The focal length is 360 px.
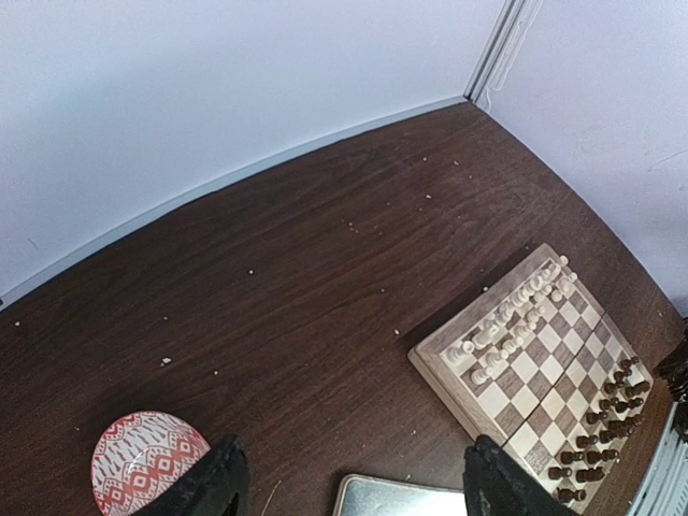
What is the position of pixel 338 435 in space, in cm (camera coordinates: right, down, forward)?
(-1.5, 16.4, 33.0)

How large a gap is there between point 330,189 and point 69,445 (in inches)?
17.78

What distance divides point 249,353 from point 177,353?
77 mm

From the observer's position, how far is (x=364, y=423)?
34.2 cm

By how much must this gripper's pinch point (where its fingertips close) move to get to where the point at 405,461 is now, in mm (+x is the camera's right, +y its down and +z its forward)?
(51, 141, 234)

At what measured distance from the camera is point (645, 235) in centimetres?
57.9

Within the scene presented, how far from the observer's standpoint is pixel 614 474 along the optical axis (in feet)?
1.126

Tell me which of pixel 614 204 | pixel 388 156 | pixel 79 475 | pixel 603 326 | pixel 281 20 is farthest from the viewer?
pixel 614 204

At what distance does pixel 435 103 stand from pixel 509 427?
0.611 meters

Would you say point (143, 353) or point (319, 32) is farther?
point (319, 32)

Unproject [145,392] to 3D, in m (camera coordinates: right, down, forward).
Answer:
(-0.209, 0.125, 0.310)

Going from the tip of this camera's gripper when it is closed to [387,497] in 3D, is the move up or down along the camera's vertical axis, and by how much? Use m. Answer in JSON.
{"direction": "down", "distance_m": 0.168}

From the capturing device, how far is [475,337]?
378mm

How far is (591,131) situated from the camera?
59.1cm

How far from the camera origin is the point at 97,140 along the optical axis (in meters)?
0.305

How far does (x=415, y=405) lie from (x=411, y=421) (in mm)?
18

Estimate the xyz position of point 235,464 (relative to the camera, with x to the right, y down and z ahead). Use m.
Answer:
(-0.032, 0.053, 0.085)

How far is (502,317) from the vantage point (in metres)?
0.370

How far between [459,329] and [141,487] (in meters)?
0.366

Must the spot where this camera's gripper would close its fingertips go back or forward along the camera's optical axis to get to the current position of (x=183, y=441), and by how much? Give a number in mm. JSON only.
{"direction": "forward", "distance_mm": 184}

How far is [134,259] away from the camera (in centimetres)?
38.2

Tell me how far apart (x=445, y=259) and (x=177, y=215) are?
35.4cm

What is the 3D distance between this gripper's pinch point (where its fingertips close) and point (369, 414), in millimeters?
271

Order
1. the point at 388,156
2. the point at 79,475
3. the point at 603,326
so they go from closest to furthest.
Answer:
the point at 79,475
the point at 603,326
the point at 388,156

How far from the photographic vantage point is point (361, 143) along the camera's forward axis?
0.563 meters

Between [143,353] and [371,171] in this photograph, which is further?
[371,171]
